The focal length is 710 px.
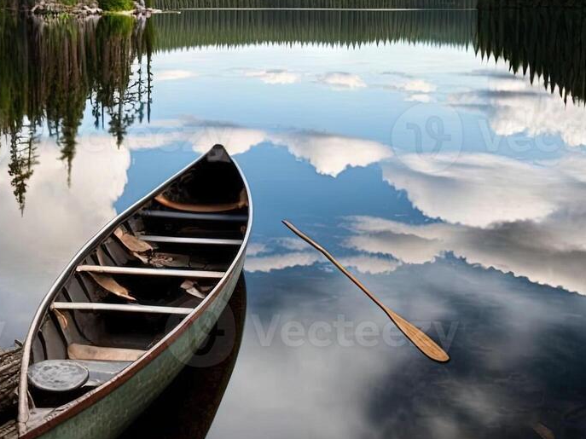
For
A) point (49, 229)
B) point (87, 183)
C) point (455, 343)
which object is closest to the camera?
point (455, 343)

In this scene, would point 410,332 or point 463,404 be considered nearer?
point 463,404

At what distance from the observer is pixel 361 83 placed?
36297mm

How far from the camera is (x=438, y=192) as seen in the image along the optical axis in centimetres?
1598

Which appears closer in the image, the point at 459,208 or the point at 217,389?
the point at 217,389

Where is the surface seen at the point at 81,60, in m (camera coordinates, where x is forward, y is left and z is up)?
(38.82, 11.92, 8.94)

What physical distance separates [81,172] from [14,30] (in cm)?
4876

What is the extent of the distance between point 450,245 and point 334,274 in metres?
2.50

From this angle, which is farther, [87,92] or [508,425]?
[87,92]

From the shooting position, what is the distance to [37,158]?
17.7 metres

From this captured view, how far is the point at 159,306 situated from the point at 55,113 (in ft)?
58.2

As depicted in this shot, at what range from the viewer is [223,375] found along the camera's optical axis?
27.3ft

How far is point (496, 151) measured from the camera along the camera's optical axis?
66.6ft

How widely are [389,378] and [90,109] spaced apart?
19992 millimetres

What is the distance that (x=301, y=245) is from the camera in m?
12.6

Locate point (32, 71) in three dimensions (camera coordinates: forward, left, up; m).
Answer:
(33.04, 12.50, 7.13)

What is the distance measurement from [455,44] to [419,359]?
65126mm

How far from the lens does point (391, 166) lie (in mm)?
18481

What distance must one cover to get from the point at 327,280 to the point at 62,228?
5080 millimetres

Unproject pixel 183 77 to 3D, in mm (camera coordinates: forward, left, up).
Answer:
(37637, 5919, 7727)

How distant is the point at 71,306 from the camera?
23.4ft

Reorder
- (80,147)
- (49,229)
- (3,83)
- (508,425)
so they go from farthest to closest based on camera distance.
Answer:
1. (3,83)
2. (80,147)
3. (49,229)
4. (508,425)

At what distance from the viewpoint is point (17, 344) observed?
8.12 metres
